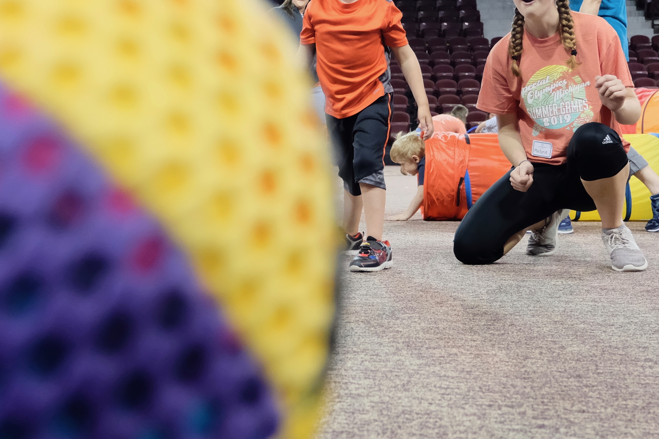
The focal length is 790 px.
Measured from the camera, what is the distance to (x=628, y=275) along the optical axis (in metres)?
2.63

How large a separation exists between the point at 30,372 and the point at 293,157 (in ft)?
0.57

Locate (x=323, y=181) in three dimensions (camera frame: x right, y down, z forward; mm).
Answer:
(-4, -22, 446)

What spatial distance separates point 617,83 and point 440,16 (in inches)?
397

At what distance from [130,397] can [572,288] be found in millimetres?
2237

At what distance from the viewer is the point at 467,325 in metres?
1.93

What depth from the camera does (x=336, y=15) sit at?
9.70ft

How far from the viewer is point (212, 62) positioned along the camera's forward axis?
401 mm

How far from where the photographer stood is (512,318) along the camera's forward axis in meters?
2.01

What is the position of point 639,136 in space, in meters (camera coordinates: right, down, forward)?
(1.60, -0.43, 4.30)

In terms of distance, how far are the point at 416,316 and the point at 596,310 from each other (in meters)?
0.47

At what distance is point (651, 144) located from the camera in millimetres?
4232

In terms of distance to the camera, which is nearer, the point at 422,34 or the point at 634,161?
the point at 634,161

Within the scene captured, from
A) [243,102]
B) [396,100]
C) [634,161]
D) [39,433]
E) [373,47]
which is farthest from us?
[396,100]

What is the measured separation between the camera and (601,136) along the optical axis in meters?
2.69

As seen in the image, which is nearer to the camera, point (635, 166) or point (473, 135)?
point (635, 166)

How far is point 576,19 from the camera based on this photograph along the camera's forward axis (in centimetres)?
280

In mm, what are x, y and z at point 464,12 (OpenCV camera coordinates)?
(2051, -3198, 12432)

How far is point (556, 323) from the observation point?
1.96 m

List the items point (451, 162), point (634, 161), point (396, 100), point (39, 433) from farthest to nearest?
point (396, 100) → point (451, 162) → point (634, 161) → point (39, 433)

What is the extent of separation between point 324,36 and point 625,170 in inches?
45.6

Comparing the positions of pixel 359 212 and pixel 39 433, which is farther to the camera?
pixel 359 212

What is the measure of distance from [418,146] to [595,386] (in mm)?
3271
